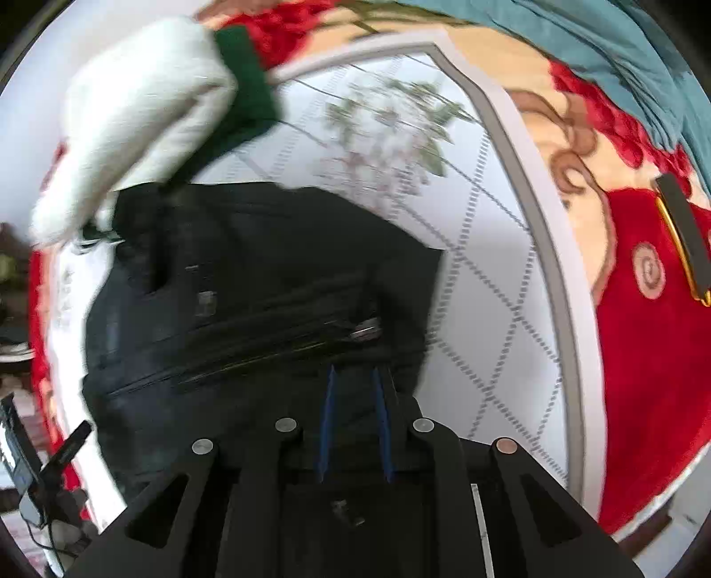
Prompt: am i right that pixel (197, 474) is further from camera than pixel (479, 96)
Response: No.

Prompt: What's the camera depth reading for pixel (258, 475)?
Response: From where the picture was taken, pixel (258, 475) is about 2.1 in away.

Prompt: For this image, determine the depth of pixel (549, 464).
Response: The camera sees pixel (549, 464) at a depth of 6.6 in.

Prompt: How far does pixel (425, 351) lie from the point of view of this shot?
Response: Relative to the camera, pixel (425, 351) sits at a depth of 7.9 in.

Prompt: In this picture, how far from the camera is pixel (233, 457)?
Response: The estimated depth of pixel (233, 457) from the camera is 2.5 in.

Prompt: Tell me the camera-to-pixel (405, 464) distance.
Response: Along the camera's viewing axis, pixel (405, 464) is 2.5 in out.

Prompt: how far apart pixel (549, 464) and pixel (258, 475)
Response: The actual distance between pixel (549, 464) and pixel (258, 475) is close to 9.9 in.

